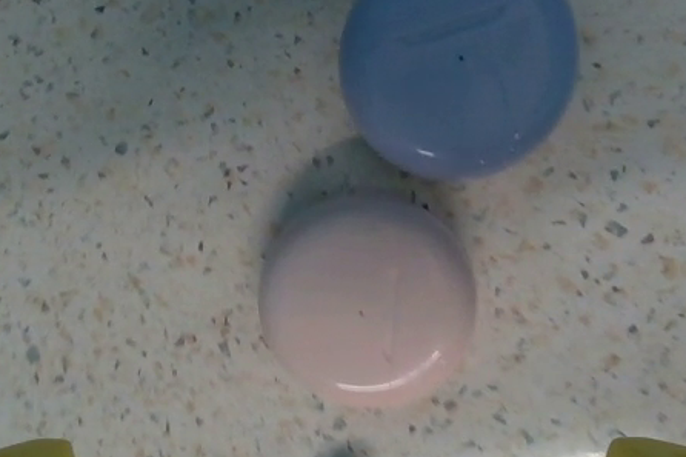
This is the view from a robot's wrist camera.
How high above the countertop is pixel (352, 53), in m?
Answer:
About 0.02 m
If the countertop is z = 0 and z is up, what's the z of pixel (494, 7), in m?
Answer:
About 0.02 m
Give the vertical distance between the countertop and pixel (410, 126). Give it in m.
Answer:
About 0.02 m
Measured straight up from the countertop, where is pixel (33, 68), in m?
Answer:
About 0.00 m
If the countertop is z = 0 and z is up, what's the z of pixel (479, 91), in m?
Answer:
About 0.02 m
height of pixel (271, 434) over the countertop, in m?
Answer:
About 0.00 m
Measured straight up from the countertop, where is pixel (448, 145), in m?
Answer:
About 0.02 m
